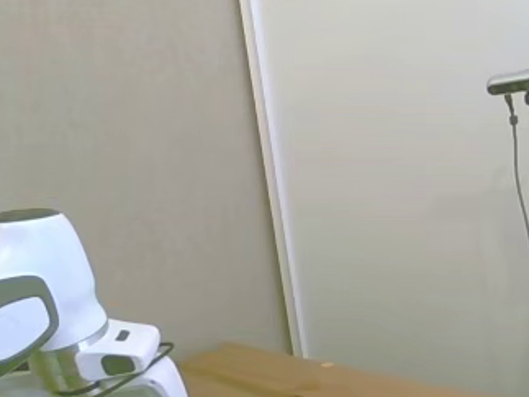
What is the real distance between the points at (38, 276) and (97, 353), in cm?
9.9
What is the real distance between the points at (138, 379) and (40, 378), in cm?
9.6
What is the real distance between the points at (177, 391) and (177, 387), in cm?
0.4
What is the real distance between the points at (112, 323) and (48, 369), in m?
0.083
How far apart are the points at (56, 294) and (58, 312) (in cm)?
2.0
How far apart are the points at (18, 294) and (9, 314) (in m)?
0.019
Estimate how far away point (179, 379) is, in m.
0.709
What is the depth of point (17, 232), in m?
0.595
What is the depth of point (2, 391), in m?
0.687
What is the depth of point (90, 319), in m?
0.654
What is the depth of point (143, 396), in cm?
68.7
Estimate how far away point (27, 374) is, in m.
0.694
